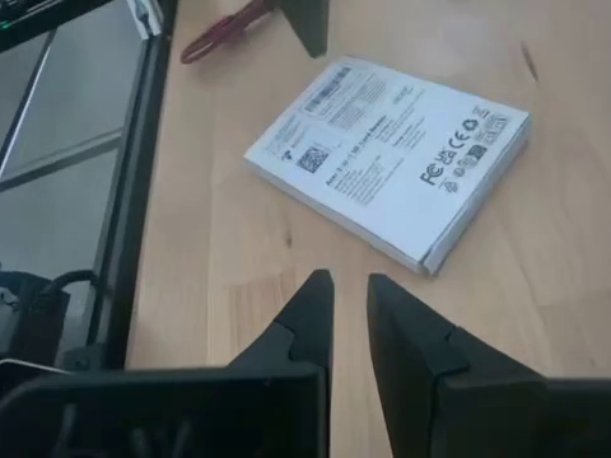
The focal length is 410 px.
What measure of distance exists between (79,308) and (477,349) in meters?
0.21

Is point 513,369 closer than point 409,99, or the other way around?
point 513,369

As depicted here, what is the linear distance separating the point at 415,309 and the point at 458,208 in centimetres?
9.5

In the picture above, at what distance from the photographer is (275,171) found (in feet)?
0.69

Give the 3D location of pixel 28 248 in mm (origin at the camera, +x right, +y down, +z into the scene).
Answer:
(-868, 62, 1325)

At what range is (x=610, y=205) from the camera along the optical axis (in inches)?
6.11

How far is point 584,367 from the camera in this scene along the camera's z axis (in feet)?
0.44

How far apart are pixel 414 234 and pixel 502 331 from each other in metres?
0.05

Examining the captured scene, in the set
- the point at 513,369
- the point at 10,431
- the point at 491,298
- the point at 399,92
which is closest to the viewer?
the point at 10,431

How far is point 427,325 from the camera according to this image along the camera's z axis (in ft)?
0.25

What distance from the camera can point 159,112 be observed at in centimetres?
30.9

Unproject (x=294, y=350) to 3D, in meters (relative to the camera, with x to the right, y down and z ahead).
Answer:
(-0.002, 0.020, 0.068)

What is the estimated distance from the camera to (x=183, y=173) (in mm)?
261

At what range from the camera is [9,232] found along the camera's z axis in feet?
4.62

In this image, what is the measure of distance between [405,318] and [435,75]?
0.607 ft

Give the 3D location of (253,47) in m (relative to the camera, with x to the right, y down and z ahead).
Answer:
(-0.038, -0.134, 0.304)

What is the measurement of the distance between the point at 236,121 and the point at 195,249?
0.09 metres

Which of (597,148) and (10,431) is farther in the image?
(597,148)

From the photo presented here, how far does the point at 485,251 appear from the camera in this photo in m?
0.17

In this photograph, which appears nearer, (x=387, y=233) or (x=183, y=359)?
(x=387, y=233)

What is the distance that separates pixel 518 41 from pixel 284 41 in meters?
0.15

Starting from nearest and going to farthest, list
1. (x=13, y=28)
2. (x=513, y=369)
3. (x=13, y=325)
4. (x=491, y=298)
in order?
(x=513, y=369)
(x=491, y=298)
(x=13, y=325)
(x=13, y=28)

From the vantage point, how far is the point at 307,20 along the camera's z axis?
220 mm
